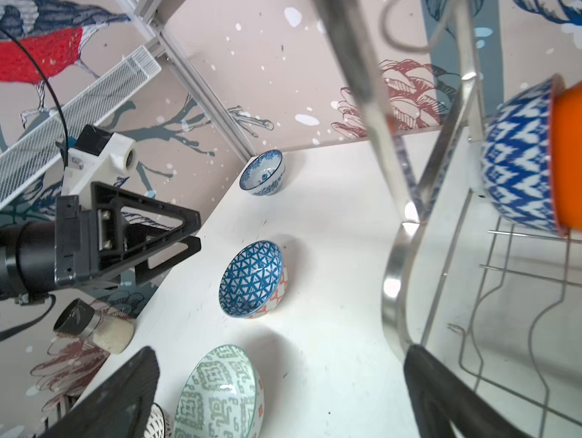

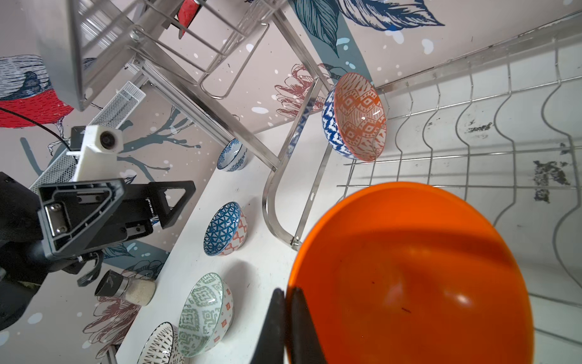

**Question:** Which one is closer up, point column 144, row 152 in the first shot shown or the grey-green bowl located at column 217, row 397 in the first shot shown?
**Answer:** Looks like the grey-green bowl located at column 217, row 397 in the first shot shown.

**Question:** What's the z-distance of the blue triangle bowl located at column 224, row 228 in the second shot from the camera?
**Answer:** Somewhere near 51.9cm.

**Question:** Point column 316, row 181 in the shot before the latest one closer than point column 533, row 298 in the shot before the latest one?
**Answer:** no

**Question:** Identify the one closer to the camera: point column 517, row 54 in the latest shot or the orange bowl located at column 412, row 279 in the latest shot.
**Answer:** The orange bowl located at column 412, row 279 in the latest shot is closest.

